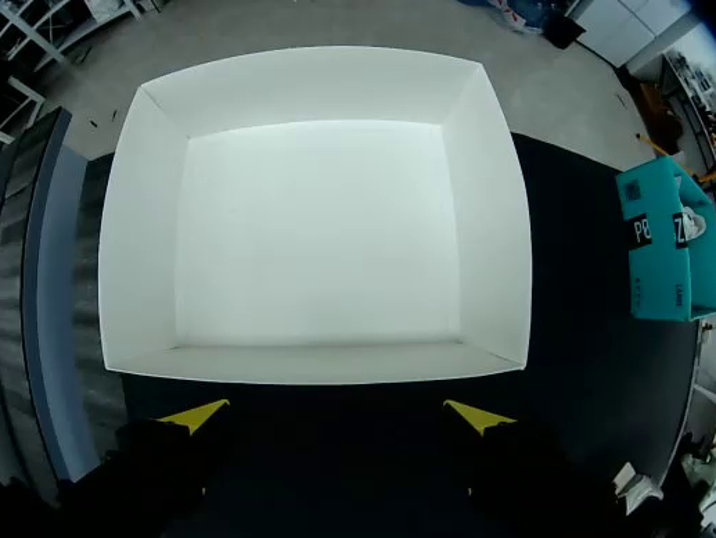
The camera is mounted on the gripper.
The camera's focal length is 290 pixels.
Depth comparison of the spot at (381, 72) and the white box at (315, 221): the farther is the white box at (315, 221).
